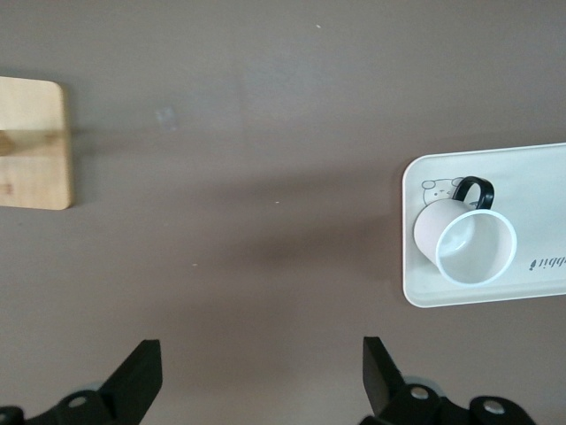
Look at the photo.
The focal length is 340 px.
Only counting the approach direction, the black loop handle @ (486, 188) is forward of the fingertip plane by 23.3 centimeters.
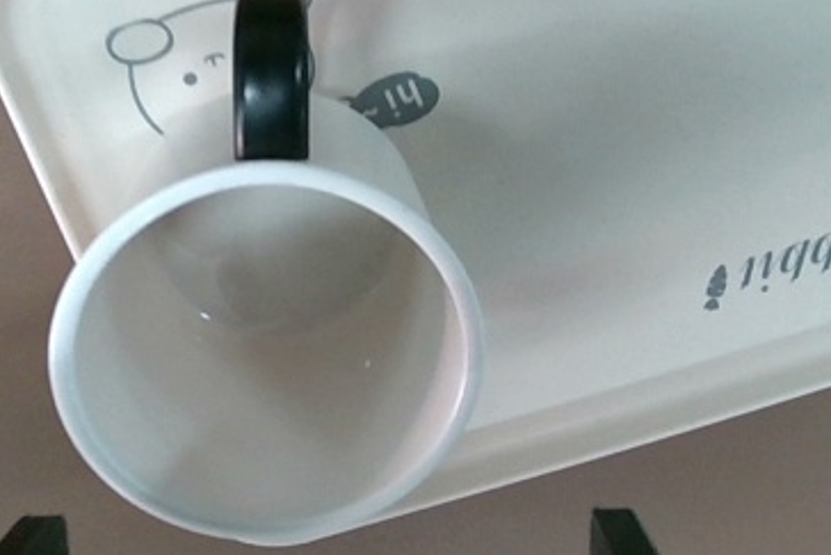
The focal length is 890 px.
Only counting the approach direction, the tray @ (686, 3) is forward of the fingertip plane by 11.1 centimeters.
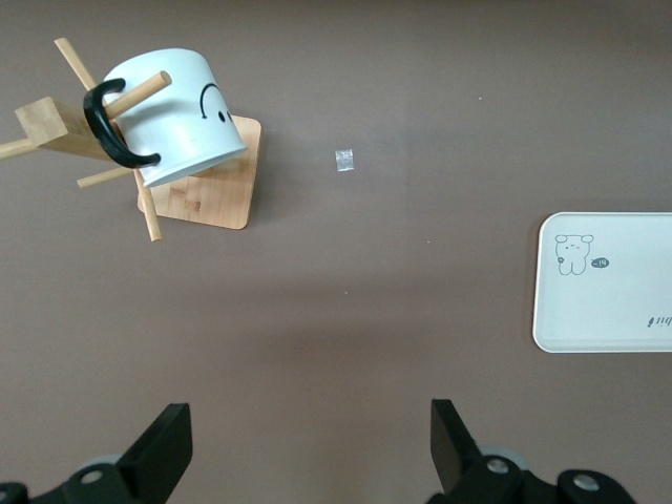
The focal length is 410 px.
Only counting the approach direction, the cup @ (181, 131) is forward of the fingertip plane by 16.0 centimeters.
